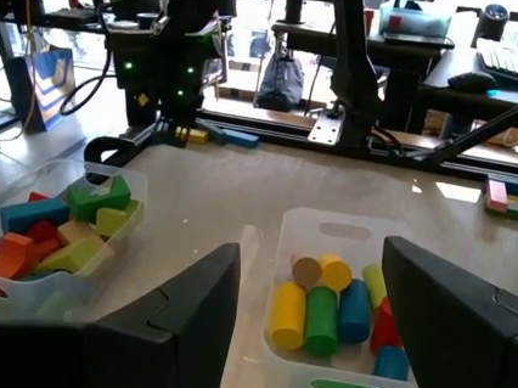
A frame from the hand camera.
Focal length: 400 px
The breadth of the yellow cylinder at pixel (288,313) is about 3 cm.
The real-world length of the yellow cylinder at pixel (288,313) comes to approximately 6 cm.
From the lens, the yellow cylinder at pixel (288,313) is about 37 cm away.
